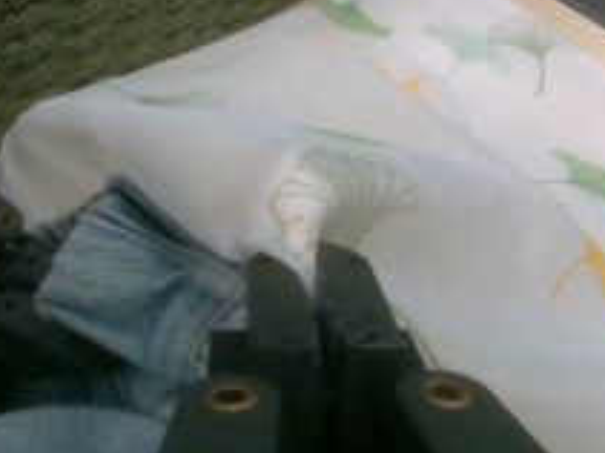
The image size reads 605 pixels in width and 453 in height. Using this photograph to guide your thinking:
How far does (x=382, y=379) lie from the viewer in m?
0.078

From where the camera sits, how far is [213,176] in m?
0.145

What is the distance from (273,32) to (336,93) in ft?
0.195

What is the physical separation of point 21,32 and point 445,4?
269 mm

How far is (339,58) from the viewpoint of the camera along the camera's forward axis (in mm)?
358

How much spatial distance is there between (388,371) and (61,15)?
23.3cm

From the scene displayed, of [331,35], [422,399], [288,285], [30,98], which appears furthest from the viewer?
[331,35]

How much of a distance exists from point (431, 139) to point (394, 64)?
59 millimetres

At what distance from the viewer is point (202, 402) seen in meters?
0.067

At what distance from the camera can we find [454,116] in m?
0.344

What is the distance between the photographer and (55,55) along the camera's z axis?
10.37 inches

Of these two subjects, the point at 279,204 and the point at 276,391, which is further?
the point at 279,204

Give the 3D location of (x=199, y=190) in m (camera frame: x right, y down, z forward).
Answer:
(-0.024, -0.008, 0.143)

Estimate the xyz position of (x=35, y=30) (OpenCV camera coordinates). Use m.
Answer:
(-0.109, -0.080, 0.248)

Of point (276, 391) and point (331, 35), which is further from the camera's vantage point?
point (331, 35)

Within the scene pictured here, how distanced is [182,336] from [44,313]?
4.2 cm

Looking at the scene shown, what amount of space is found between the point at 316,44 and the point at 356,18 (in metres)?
0.039

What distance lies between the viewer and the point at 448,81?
361 mm

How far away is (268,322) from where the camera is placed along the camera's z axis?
0.084 metres

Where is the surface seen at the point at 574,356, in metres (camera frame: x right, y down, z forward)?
(0.109, 0.053, 0.260)

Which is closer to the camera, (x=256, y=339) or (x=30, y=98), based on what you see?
(x=256, y=339)

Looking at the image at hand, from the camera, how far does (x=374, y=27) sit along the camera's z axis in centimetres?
38.3

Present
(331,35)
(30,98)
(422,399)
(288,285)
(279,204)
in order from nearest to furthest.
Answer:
(422,399), (288,285), (279,204), (30,98), (331,35)
